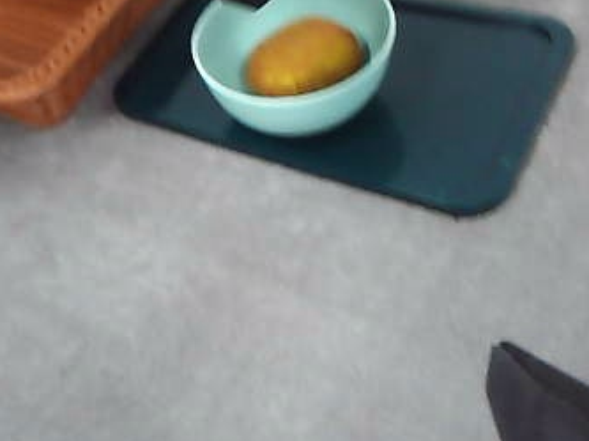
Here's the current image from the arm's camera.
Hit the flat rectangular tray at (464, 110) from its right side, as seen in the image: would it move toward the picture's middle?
Yes
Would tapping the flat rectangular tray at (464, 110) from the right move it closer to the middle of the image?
Yes
